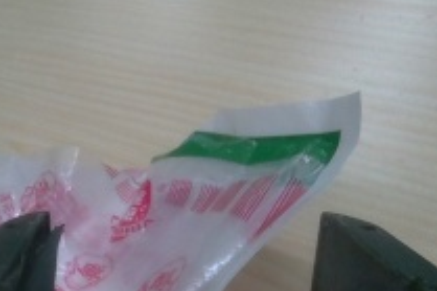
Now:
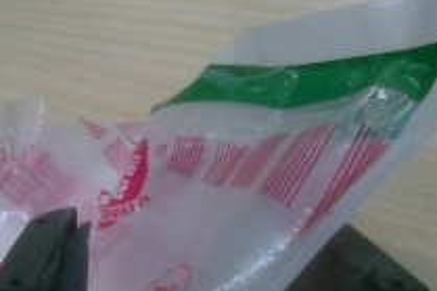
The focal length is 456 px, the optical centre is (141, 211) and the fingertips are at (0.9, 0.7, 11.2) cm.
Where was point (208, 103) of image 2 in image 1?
[194, 158]
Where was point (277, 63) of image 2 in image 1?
[242, 134]
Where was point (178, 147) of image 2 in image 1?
[174, 186]
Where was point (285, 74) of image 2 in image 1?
[248, 142]
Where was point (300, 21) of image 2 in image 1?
[258, 110]
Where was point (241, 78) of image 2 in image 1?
[218, 142]
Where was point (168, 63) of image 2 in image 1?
[161, 126]
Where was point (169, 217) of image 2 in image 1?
[168, 232]
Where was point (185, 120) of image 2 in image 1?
[177, 168]
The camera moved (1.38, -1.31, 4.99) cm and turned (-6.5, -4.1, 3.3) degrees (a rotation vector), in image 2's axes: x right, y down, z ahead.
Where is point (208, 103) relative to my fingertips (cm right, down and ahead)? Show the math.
Same point in image 1: (194, 158)
Lens distortion: small
Without the rotation = (194, 158) rotated by (6.5, 4.1, -3.3) degrees = (224, 100)
Disparity in x = 224 - 208 = 16 px
Pixels from centre = 224 - 141 = 83 px
Depth = (focal length * move right - pixels from centre * move ahead) / disparity = (456 * 1.38 - 83 * 4.99) / 16 = (629.28 - 414.17) / 16 = 215.11 / 16 = 13.4 cm
Right of the camera = (x - centre x) * depth / focal length = (208 - 141) * 13.4 / 456 = 2.0 cm
Down from the camera = (y - centre y) * depth / focal length = (103 - 211) * 13.4 / 456 = -3.2 cm
From the fingertips = (right, down, depth) - fingertips = (2.0, -3.2, 13.4) - (0.9, 0.7, 11.2) = (1.1, -3.9, 2.2) cm
Between the fingers? no
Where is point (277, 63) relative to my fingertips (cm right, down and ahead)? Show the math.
Same point in image 1: (242, 134)
Lens distortion: small
Without the rotation = (242, 134) rotated by (6.5, 4.1, -3.3) degrees = (274, 71)
Disparity in y = 71 - 63 = 8 px, too small to triangulate
Depth by eye ~ 12.1 cm
Right of the camera = (x - centre x) * depth / focal length = (277 - 141) * 12.1 / 456 = 3.6 cm
Down from the camera = (y - centre y) * depth / focal length = (63 - 211) * 12.1 / 456 = -3.9 cm
From the fingertips = (right, down, depth) - fingertips = (3.6, -3.9, 12.1) - (0.9, 0.7, 11.2) = (2.7, -4.6, 0.9) cm
Between the fingers? no
